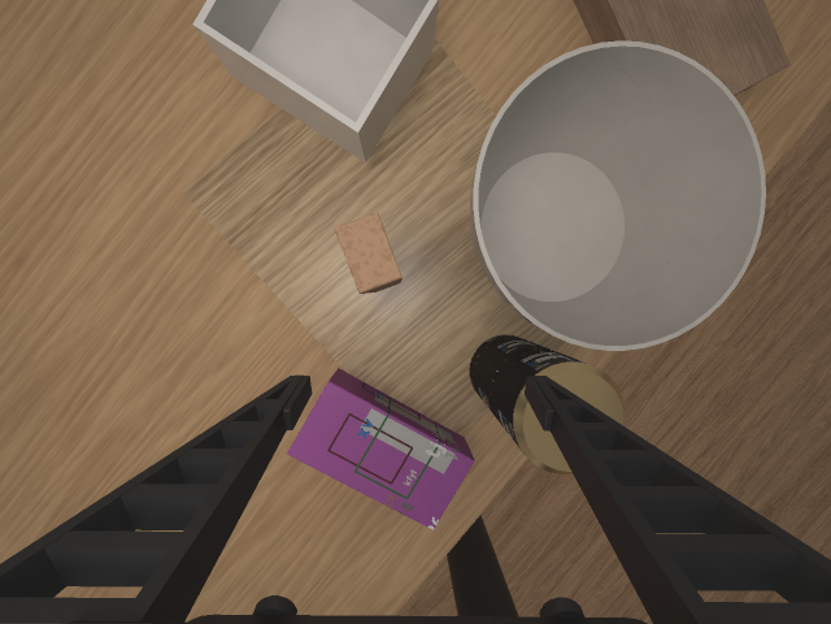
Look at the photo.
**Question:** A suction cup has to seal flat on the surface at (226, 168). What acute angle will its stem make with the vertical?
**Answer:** 0°

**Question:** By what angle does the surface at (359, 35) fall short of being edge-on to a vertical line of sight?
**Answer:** 90°

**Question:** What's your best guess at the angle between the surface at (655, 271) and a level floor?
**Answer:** 72°

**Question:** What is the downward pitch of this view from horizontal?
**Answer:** 85°

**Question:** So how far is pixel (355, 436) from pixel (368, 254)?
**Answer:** 15.9 cm

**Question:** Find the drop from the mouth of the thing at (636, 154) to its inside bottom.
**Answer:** 9.1 cm

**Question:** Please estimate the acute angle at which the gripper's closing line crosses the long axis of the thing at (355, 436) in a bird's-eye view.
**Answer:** 30°

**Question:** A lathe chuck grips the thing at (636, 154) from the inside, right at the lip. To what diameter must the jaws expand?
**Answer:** 18.2 cm

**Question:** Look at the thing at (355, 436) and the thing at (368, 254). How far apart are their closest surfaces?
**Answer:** 7.6 cm

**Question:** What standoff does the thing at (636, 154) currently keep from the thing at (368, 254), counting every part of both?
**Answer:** 5.2 cm

